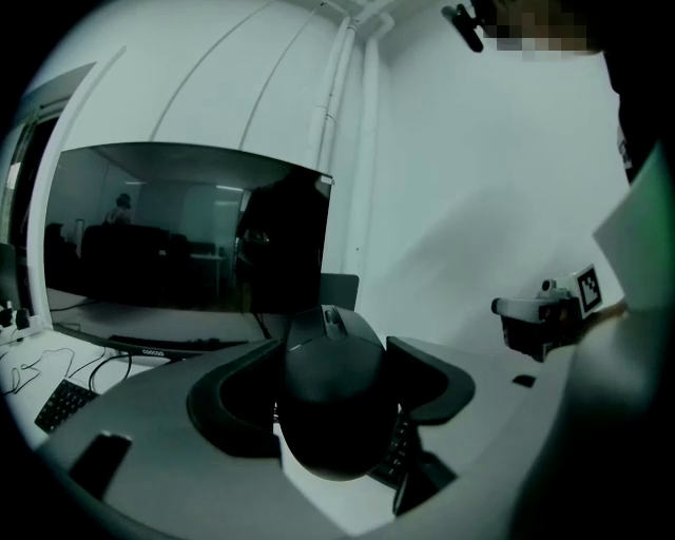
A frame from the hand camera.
For this image, determine the depth of the spot at (x=352, y=291).
(1) 40.3 in
(2) 84.1 in
(3) 9.2 in
(4) 19.3 in
(4) 19.3 in
What's the z-distance of the spot at (x=251, y=239) from the camera?
(1) 4.9 in
(2) 9.3 in
(2) 9.3 in
Distance of the spot at (x=435, y=192) relative to the spot at (x=352, y=291)?
(1) 73.4 in
(2) 20.9 in
(3) 39.1 in
(2) 20.9 in
how far away is the spot at (x=357, y=249) from the camera in this shot
(1) 20.9 in
(2) 33.6 in
(3) 54.0 in
(4) 86.8 in
(1) 20.9 in
From the camera, how far is the spot at (x=341, y=192)?
(1) 23.5 in
(2) 5.7 in
(3) 2.8 in
(4) 11.5 in
(1) 23.5 in
The spot at (x=220, y=280) and the spot at (x=429, y=205): which one is nearer to the camera?
(1) the spot at (x=220, y=280)
(2) the spot at (x=429, y=205)
(1) the spot at (x=220, y=280)
the depth at the spot at (x=435, y=192)?
(1) 22.1 in
(2) 11.3 in
(3) 43.1 in
(4) 5.8 in
(1) 22.1 in
